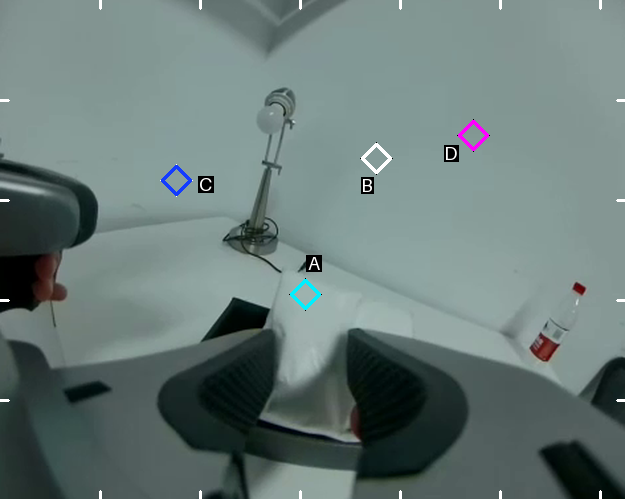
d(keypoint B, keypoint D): 0.268 meters
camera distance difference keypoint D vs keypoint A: 0.257 meters
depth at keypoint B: 0.516 meters
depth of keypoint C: 0.560 meters
